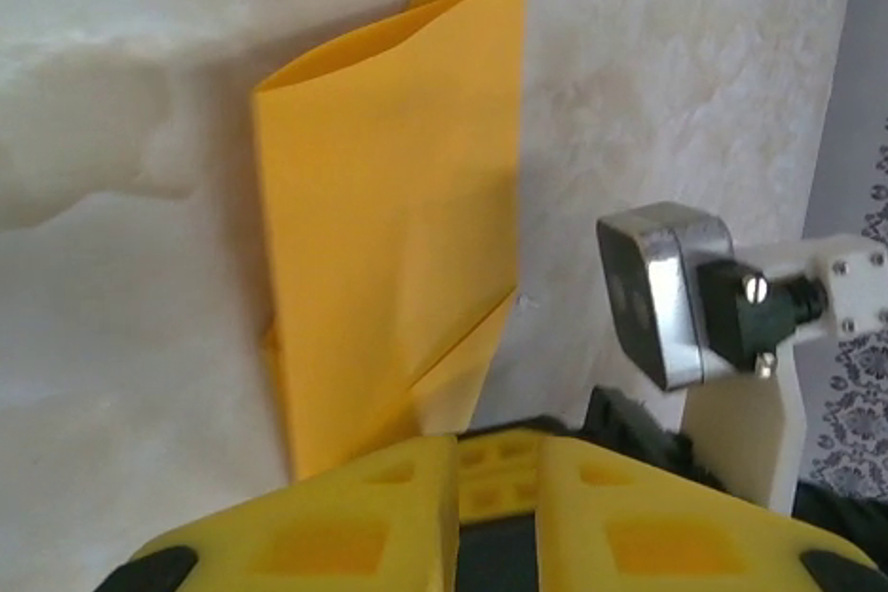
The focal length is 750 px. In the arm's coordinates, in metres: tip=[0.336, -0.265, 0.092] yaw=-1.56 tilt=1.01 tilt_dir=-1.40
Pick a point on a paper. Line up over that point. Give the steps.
Paper: at (391, 211)
Where the gripper would land: (141, 317)
Error right in the image ≈ 0.062 m
Error up in the image ≈ 0.003 m
Image right, in the arm's axes = (cos(yaw), sin(yaw)) = (cos(-1.56), sin(-1.56)) = (0.011, -1.000)
Image up, in the arm's axes = (-sin(yaw), cos(yaw)) = (1.000, 0.011)
Move = error right × image right + error up × image up = 0.062 × (0.011, -1.000) + 0.003 × (1.000, 0.011) = (0.004, -0.062) m
Goal = tip + move = (0.336, -0.265) + (0.004, -0.062) = (0.340, -0.327) m
Distance to move = √(0.004² + (-0.062)²) = 0.062 m
Lined up before moving (within 0.02 m)? 0.062 ≥ 0.02, so no
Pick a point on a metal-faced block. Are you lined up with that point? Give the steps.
Metal-faced block: at (666, 298)
Where the gripper would land: (141, 317)
Error right in the image ≈ 0.091 m
Error up in the image ≈ -0.015 m, after correcting for the viewing angle (in raw pixels, the point is above the landing spot)
Image right, in the arm's axes = (cos(yaw), sin(yaw)) = (cos(-1.56), sin(-1.56)) = (0.011, -1.000)
Image up, in the arm's axes = (-sin(yaw), cos(yaw)) = (1.000, 0.011)
Move = error right × image right + error up × image up = 0.091 × (0.011, -1.000) + (-0.015) × (1.000, 0.011) = (-0.014, -0.091) m
Goal = tip + move = (0.336, -0.265) + (-0.014, -0.091) = (0.322, -0.356) m
Distance to move = √((-0.014)² + (-0.091)²) = 0.092 m
Lined up (within 0.02 m)? 0.092 ≥ 0.02, so no
